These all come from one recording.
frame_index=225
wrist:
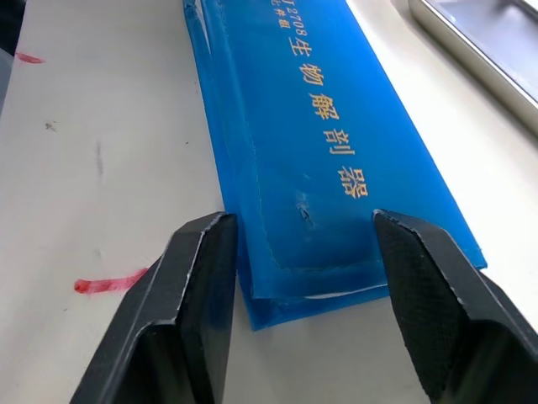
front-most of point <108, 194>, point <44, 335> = point <44, 335>
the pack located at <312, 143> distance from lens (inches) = 4
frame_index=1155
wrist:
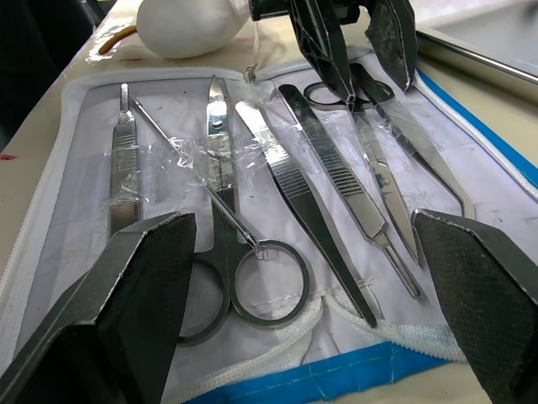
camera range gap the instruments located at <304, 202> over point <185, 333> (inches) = 1
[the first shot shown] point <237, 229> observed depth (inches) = 4
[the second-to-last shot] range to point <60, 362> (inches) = 3
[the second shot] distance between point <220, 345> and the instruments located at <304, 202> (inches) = 2
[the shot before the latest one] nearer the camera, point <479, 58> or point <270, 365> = point <270, 365>
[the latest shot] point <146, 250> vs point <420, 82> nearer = point <146, 250>
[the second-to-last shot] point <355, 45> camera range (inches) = 6
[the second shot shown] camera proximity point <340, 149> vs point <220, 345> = point <220, 345>
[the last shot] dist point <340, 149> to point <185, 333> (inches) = 4
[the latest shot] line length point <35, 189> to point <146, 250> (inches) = 4
